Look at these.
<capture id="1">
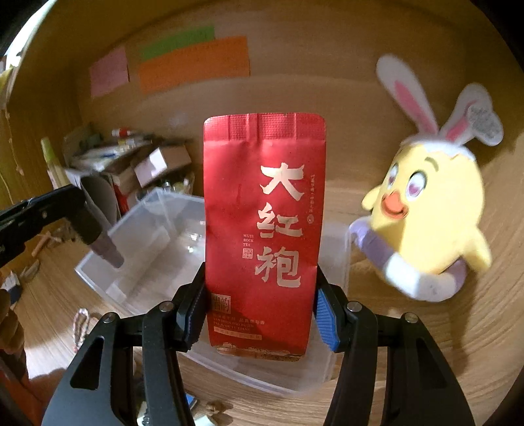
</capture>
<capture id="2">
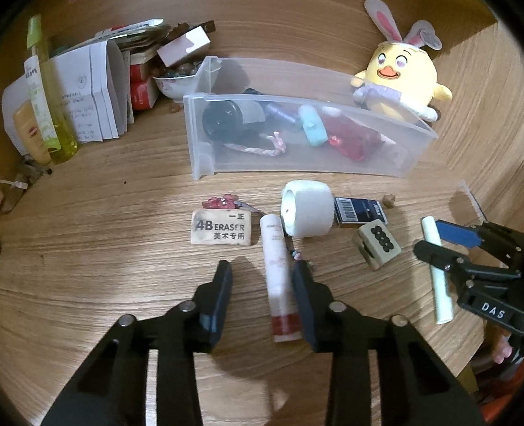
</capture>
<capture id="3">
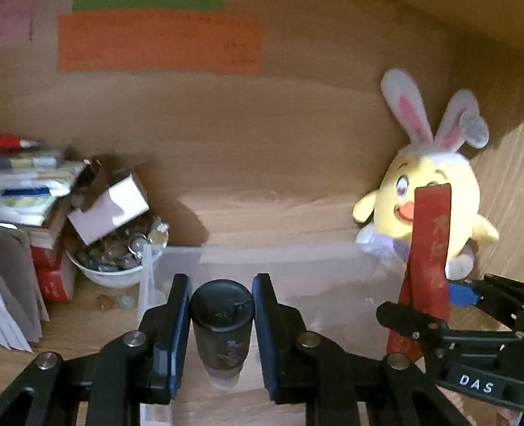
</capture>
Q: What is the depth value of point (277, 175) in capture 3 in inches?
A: Its depth is about 14.4 in.
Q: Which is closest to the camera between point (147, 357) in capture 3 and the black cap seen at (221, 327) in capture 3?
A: Point (147, 357) in capture 3 is the nearer one.
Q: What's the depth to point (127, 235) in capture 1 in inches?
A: About 8.6 in.
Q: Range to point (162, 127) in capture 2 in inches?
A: Point (162, 127) in capture 2 sits about 9.0 in away.
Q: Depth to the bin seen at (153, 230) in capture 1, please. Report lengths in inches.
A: Roughly 10.4 in.
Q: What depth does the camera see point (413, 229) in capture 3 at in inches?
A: Point (413, 229) in capture 3 sits about 6.8 in away.
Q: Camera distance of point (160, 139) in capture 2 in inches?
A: About 8.4 in from the camera.
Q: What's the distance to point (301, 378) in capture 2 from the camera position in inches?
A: Point (301, 378) in capture 2 sits about 3.6 in away.
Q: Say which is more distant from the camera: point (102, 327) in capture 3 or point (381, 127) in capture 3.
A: Point (381, 127) in capture 3 sits farther back.
